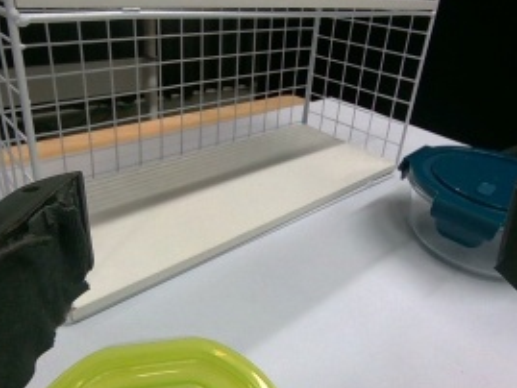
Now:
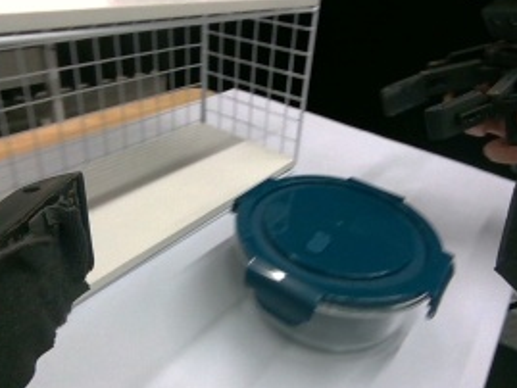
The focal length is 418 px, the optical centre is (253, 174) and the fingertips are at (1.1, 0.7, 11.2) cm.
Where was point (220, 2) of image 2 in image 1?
out of view
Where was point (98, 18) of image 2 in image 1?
[224, 3]
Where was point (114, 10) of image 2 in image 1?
out of view
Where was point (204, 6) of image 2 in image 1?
[319, 0]
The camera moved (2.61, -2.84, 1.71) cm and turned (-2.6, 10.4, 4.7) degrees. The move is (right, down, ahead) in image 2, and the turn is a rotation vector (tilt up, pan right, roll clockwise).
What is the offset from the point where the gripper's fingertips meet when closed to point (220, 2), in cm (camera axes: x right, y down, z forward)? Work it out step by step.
Same point in image 1: out of view, so can't triangulate
Estimated depth: about 30.7 cm
Right of the camera = (x - centre x) * depth / focal length = (220 - 253) * 30.7 / 418 = -2.4 cm
Down from the camera = (y - centre y) * depth / focal length = (2 - 174) * 30.7 / 418 = -12.6 cm
Offset = (right, down, depth) - fingertips = (-2.4, -12.6, 30.7) - (1.1, 0.7, 11.2) = (-3.5, -13.3, 19.5) cm
Between the fingers? no
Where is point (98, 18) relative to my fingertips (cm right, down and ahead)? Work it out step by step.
Same point in image 1: (224, 3)
Lens distortion: small
Without the rotation = (224, 3) rotated by (2.6, -10.4, -4.7) degrees = (129, -19)
Shift in y = -19 - 18 = -37 px
Pixels from centre = -19 - 174 = -193 px
Depth = (focal length * move down - pixels from centre * move ahead) / shift = (418 * (-2.84) - (-193) * 1.71) / (-37) = (-1187.12 - (-330.03)) / (-37) = -857.09 / (-37) = 23.2 cm
Right of the camera = (x - centre x) * depth / focal length = (98 - 253) * 23.2 / 418 = -8.6 cm
Down from the camera = (y - centre y) * depth / focal length = (18 - 174) * 23.2 / 418 = -8.7 cm
Offset = (right, down, depth) - fingertips = (-8.6, -8.7, 23.2) - (1.1, 0.7, 11.2) = (-9.7, -9.4, 12.0) cm
Between the fingers? no
